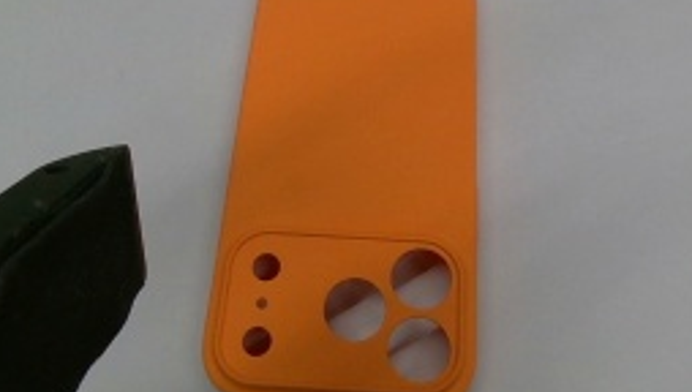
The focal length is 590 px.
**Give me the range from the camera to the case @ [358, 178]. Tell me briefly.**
Depth: 17.9 centimetres.

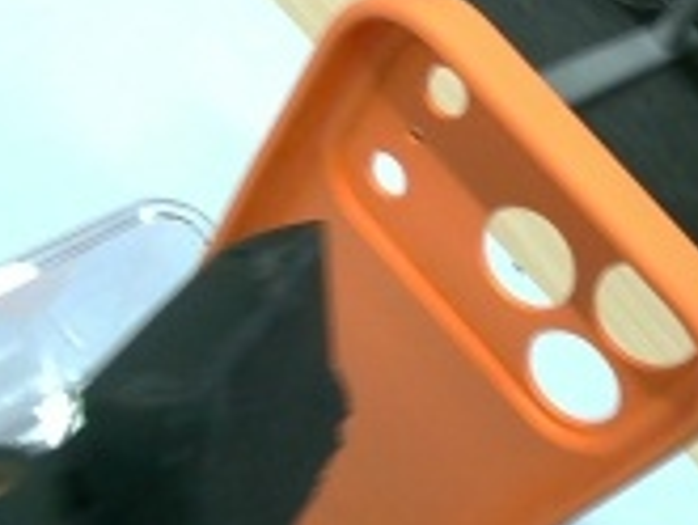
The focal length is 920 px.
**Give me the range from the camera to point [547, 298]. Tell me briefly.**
Depth: 31.4 centimetres.

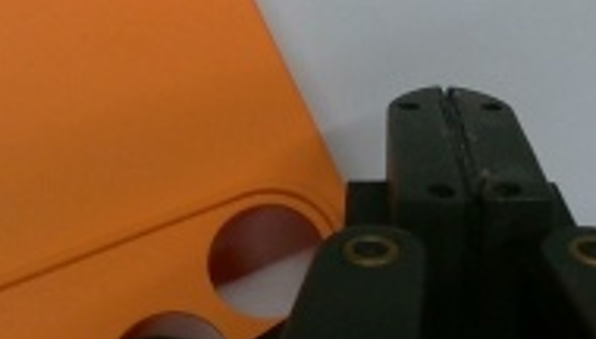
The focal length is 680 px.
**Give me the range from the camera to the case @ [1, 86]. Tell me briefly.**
Depth: 11.5 centimetres.

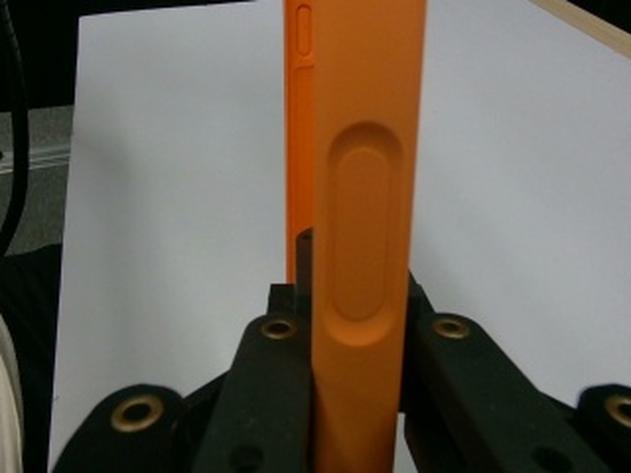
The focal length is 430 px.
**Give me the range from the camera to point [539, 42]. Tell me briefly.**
Depth: 42.8 centimetres.

